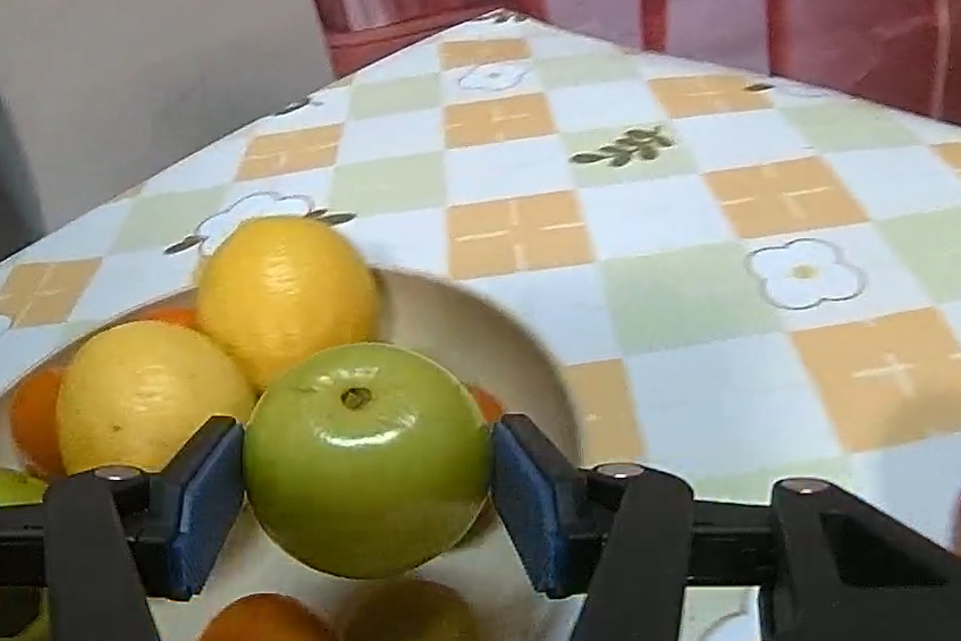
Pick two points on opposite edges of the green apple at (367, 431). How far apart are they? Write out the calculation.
True span ≈ 4.0 cm
Endpoints: (367, 343), (367, 578)
Span in the image = 578 - 343 = 235 px
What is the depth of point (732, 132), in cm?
35.7
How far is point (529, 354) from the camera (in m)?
0.225
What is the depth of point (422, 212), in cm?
35.8
